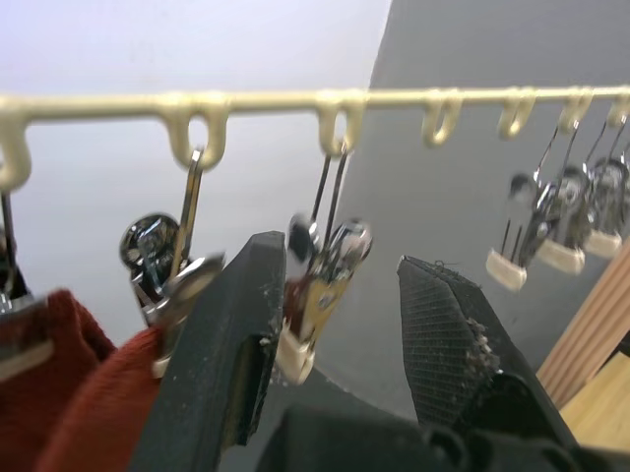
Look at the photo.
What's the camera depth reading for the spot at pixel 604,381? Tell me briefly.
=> Estimated at 44.3 cm.
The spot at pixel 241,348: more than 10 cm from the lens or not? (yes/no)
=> No.
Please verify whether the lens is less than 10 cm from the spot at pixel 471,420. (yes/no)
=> Yes.
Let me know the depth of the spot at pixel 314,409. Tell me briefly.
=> Around 4.9 cm.
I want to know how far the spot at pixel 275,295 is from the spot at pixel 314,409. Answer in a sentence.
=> It comes to 2.9 cm.
